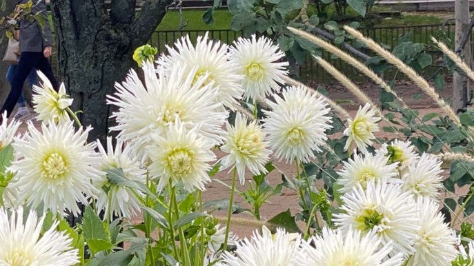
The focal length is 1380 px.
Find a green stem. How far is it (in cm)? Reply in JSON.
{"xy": [230, 208], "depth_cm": 202.7}
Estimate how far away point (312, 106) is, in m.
2.160
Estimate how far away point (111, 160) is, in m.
1.977
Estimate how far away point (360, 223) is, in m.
1.659
